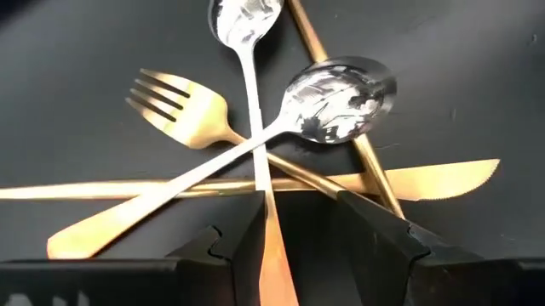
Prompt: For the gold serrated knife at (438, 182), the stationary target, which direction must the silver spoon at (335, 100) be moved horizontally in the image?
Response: right

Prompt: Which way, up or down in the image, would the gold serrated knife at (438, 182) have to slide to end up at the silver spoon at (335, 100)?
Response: up

